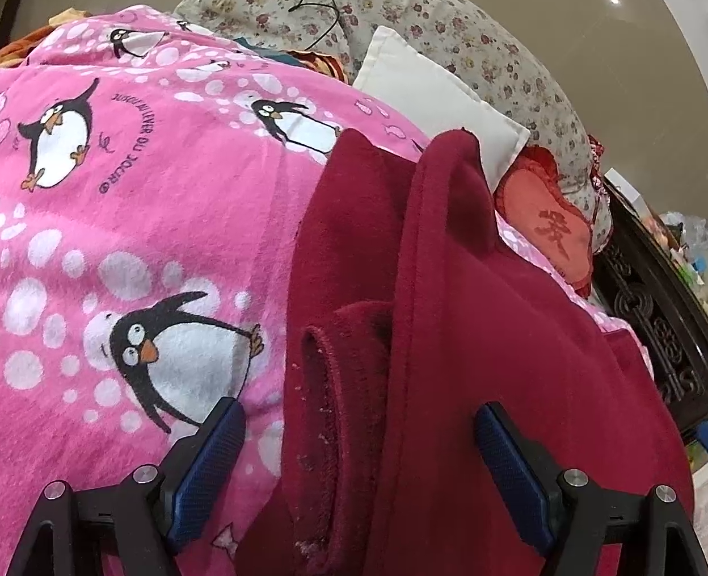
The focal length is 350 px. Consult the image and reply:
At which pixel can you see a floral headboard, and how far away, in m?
(422, 21), 0.575 m

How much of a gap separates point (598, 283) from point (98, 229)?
1.406m

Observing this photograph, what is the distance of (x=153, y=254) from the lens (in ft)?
0.319

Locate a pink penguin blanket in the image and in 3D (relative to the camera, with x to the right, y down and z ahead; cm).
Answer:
[81,220], at (-9.0, -2.5, 8.9)

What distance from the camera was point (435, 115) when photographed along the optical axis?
58.3cm

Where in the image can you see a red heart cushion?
[547, 226]

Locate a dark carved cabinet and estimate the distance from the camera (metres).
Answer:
(660,322), 0.816 metres

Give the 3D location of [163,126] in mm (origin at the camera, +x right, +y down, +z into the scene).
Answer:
(-72, -62, 108)

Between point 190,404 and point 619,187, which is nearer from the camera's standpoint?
point 190,404

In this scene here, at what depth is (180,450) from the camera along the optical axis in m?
0.076

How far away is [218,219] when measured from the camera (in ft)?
0.351

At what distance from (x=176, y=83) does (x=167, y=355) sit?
121mm

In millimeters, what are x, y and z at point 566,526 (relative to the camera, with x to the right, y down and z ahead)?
(46, 50, 51)

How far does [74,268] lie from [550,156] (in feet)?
3.139

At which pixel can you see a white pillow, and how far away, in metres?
[439, 101], 0.587 metres

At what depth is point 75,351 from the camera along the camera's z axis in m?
0.082

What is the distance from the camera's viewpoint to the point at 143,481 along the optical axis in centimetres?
6.3

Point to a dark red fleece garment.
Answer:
(484, 345)

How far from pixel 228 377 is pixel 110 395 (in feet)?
0.130

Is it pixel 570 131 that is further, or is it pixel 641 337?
pixel 641 337

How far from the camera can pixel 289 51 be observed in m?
0.507

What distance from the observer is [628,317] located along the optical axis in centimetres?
93.4

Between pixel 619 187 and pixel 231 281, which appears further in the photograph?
pixel 619 187
